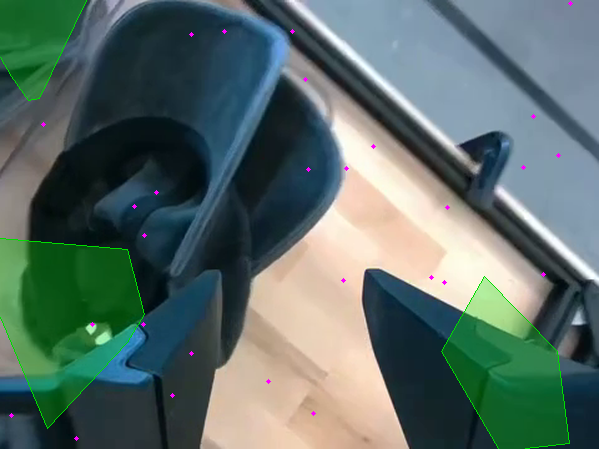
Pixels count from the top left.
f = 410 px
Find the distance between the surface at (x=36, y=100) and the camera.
0.321 metres.

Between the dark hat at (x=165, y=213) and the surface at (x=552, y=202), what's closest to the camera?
The dark hat at (x=165, y=213).

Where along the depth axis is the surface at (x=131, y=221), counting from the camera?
0.248 metres.

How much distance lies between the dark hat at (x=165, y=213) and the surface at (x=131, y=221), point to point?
0.023 metres.

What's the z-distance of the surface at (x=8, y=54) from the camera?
0.314 metres.

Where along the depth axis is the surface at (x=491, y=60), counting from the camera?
1.599 metres.

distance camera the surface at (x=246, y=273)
0.224 metres.

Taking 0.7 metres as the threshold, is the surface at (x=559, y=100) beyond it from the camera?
Yes.

